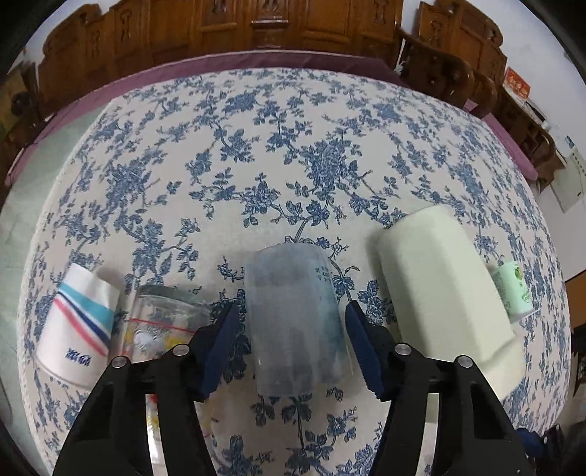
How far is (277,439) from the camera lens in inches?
4.69

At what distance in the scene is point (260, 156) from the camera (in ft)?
0.734

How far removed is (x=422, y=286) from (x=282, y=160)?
179 millimetres

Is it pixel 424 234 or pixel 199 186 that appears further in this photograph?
pixel 199 186

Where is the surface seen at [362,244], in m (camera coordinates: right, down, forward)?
(0.061, -0.003, 0.189)

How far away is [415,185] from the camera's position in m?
0.228

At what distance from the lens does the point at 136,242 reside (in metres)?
0.173

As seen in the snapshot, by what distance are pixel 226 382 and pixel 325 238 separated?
13.9 cm

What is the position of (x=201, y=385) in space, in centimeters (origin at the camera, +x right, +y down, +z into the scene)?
(-3.2, 4.7, 6.3)

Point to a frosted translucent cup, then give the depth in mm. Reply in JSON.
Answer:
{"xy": [295, 322], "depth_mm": 112}

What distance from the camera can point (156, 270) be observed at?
0.165 m

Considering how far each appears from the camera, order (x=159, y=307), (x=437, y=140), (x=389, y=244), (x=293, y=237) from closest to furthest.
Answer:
(x=159, y=307) < (x=389, y=244) < (x=293, y=237) < (x=437, y=140)

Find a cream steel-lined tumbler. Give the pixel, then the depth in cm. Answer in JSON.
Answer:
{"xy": [447, 289], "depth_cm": 10.5}

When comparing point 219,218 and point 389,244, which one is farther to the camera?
point 219,218

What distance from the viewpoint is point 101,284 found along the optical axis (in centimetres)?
12.1

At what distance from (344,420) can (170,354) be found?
135mm

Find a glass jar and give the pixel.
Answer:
[164, 318]

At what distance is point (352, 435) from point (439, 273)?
0.133m

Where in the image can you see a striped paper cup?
(78,326)

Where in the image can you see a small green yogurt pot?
(512, 289)

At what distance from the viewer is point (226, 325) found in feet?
0.317

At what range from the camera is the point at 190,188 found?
20.1 cm
